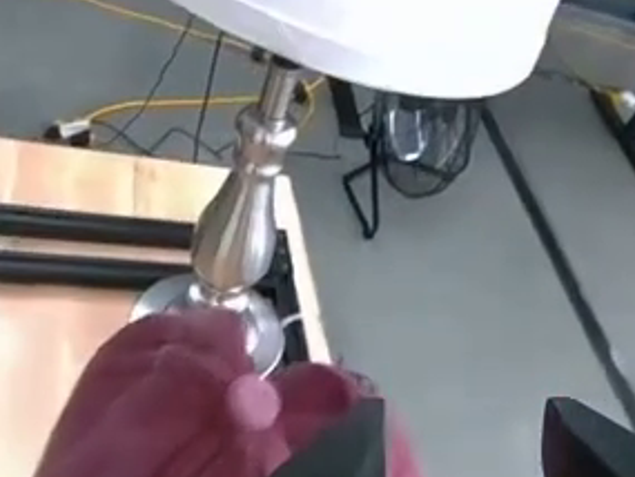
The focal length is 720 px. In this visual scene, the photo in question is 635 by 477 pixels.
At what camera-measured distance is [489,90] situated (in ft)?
1.123

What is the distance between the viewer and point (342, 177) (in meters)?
2.349

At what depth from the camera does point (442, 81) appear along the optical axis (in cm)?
32.2

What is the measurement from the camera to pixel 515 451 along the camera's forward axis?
5.712 ft

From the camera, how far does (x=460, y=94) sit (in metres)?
0.332

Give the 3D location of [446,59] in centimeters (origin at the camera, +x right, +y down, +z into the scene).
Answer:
(5.7, -7.8, 31.8)

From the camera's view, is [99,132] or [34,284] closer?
[34,284]

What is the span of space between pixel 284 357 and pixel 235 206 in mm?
170

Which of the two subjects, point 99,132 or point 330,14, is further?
point 99,132

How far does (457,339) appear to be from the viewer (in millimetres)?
1968

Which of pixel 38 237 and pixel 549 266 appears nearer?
pixel 38 237

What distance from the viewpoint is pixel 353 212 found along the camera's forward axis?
2237mm

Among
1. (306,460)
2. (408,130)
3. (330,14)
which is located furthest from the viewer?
(408,130)

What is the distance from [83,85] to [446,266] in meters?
1.214

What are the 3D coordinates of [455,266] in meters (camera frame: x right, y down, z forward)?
(0.431, 0.086, 2.197)

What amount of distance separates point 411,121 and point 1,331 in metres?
1.601

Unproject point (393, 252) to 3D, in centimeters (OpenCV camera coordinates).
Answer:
(23.3, 4.4, 215.6)

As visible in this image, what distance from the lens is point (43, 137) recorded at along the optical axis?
6.783ft

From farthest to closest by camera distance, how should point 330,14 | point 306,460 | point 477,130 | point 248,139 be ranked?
point 477,130 > point 248,139 > point 330,14 > point 306,460

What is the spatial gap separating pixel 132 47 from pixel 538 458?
1824 millimetres

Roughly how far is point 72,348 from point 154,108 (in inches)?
70.78

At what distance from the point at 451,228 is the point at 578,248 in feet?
1.660

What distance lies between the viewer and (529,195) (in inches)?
103.03
